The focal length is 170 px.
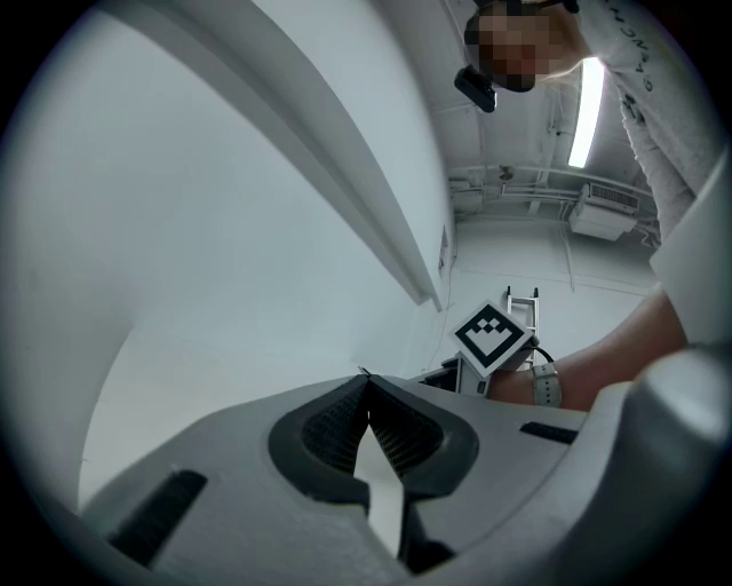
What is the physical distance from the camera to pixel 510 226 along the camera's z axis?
6.884ft

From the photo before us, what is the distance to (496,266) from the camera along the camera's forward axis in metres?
2.03

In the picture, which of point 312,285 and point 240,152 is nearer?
point 240,152

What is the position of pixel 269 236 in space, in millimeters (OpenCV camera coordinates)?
(-270, -155, 427)

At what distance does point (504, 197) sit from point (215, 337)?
9.880ft

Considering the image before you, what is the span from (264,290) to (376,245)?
0.62 metres

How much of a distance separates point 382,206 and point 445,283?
1614 mm

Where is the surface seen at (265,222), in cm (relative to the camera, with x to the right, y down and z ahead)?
(-27.5, -19.0, 41.1)

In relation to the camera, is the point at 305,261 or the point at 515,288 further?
the point at 515,288

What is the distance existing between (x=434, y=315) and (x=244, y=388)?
195.0 cm

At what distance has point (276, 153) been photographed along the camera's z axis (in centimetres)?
38.0

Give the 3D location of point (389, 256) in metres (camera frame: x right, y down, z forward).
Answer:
(0.135, -0.216, 1.027)

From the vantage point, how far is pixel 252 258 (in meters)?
0.40

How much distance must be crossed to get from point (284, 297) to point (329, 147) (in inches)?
21.20

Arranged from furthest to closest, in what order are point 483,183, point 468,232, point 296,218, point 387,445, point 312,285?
point 468,232 → point 483,183 → point 312,285 → point 296,218 → point 387,445

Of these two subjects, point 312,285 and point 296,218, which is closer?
point 296,218

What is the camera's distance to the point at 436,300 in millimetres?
1825

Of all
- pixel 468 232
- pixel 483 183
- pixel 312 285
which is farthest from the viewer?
pixel 468 232

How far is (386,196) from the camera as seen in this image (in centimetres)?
66.8

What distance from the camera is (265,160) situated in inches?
14.31

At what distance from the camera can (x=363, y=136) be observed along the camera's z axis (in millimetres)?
434

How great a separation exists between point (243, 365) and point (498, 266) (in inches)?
107.78

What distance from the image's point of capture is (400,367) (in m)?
1.50
